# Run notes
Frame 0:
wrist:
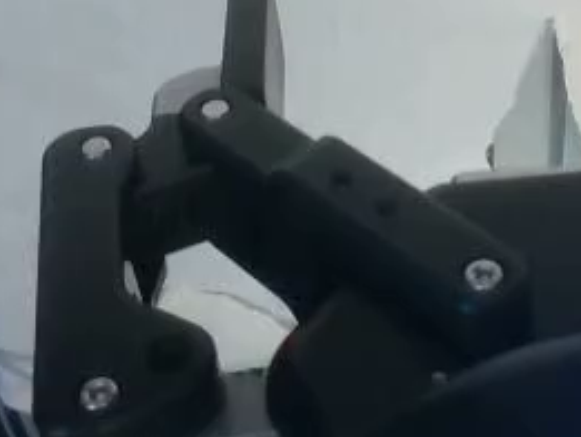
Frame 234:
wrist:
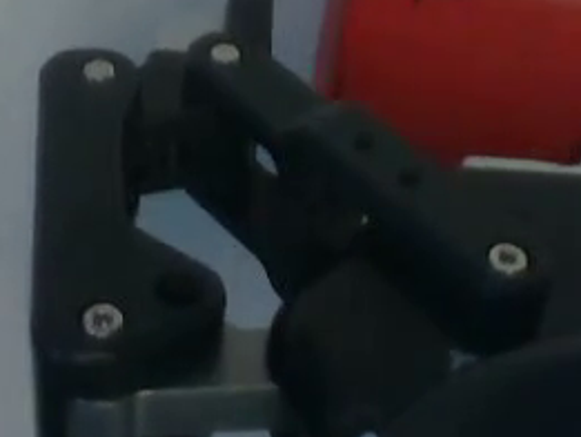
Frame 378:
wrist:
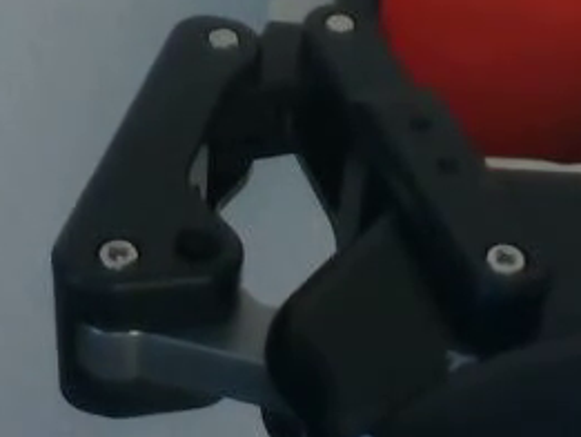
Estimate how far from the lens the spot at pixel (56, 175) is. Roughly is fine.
43cm
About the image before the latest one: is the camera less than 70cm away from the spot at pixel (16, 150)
Yes
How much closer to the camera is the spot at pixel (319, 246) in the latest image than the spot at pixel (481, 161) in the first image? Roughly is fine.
33cm
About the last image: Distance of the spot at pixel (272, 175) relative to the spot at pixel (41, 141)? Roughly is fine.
7cm
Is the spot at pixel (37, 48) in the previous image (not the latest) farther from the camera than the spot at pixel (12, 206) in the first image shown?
No
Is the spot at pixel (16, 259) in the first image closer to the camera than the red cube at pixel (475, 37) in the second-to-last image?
No
